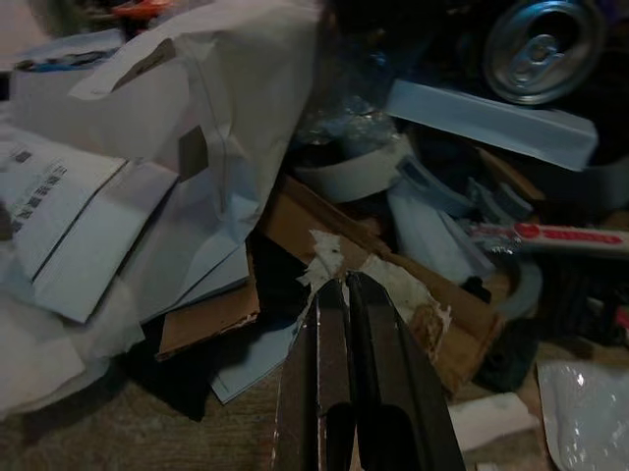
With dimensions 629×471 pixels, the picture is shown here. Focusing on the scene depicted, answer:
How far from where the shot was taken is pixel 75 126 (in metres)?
0.240

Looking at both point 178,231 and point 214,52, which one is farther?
point 178,231

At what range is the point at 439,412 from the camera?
0.068 metres

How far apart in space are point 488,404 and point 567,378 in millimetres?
36

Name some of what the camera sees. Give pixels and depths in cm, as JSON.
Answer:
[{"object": "drink can", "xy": [541, 33], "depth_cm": 19.5}]

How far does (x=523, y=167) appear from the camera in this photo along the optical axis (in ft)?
0.702

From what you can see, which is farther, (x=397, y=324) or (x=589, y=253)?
(x=589, y=253)

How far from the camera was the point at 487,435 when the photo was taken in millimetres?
150

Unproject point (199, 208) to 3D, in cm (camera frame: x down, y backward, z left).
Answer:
(-1.0, -19.2, 5.5)

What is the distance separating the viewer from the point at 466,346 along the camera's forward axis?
0.558 ft

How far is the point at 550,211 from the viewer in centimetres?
21.4

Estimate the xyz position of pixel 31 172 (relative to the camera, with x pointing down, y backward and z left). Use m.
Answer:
(-0.027, -0.189, 0.133)

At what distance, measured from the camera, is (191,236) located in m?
0.183

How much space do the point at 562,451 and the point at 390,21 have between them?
0.189 metres

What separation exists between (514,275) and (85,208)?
0.209 meters

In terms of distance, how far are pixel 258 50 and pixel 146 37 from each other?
43 millimetres

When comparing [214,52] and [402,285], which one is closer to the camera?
[214,52]

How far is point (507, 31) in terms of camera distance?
0.640ft
